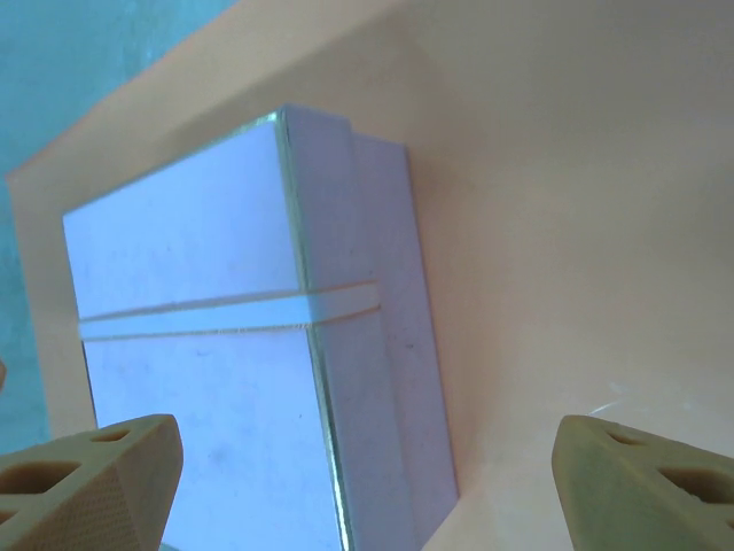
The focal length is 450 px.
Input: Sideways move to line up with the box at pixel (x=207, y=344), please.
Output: left by 5.5 cm
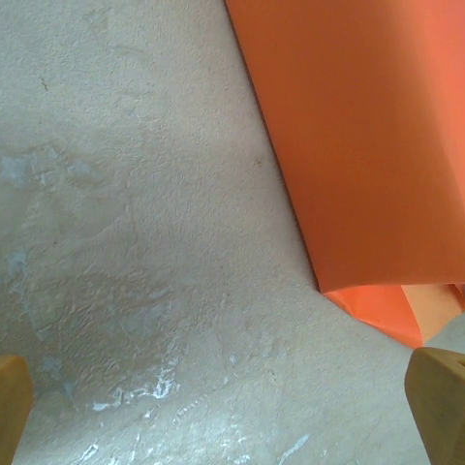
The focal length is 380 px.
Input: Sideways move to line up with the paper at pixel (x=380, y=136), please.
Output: right by 5.4 cm
